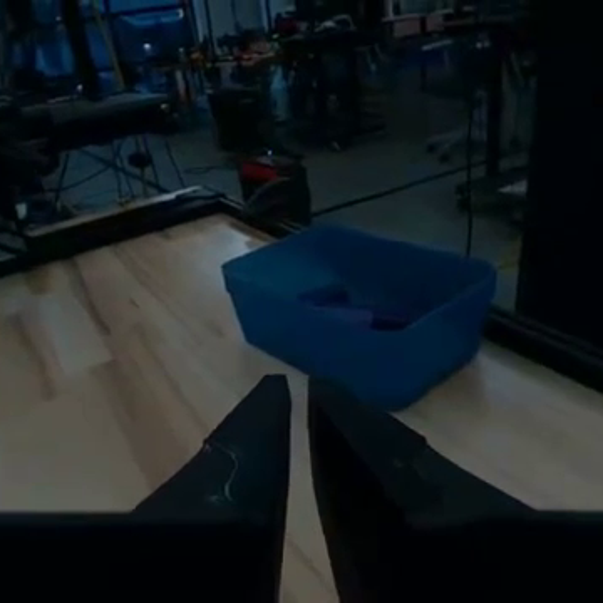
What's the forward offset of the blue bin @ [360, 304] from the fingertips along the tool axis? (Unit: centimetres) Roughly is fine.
36 cm

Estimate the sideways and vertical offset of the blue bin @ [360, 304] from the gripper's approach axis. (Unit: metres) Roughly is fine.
right: 0.09 m, then down: 0.12 m

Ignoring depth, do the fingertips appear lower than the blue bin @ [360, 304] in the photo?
yes

